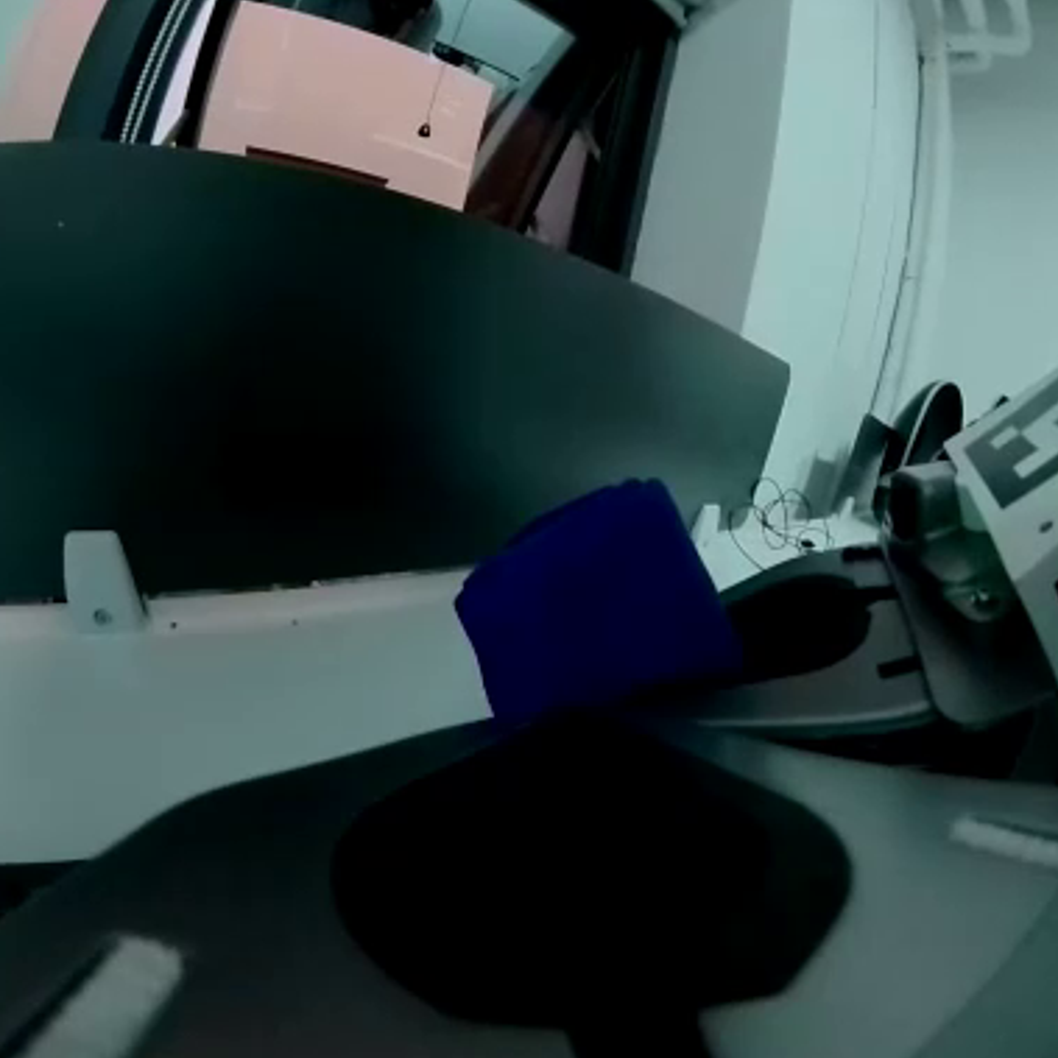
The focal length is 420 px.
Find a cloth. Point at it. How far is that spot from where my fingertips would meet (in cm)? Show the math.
Where the fingertips would meet: pixel (609, 700), depth ≈ 11.0 cm
Cloth: pixel (587, 601), depth ≈ 13.1 cm
Forward = object depth - fingertip depth = 13.1 - 11.0 = 2.1 cm
Right of the fingertips ≈ -0.6 cm
Down from the fingertips ≈ -2.3 cm
Distance = √(forward² + right² + down²) = √(2.1² + (-0.6)² + (-2.3)²) = 3.2 cm
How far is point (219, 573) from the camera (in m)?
0.203
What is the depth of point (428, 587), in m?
0.301
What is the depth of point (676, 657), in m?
0.132
